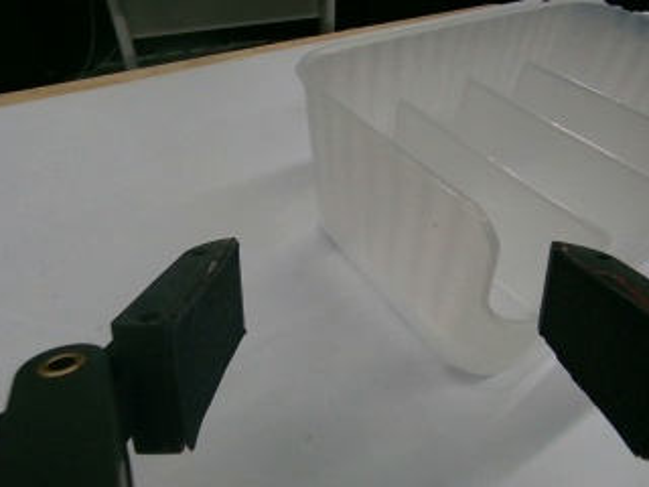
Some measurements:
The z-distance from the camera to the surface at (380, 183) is 16.7 cm.
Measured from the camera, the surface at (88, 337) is 19.8 cm away.
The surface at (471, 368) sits 18.1 cm from the camera.
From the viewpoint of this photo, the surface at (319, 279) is 22.5 cm away.
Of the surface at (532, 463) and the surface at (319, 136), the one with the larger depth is the surface at (319, 136).
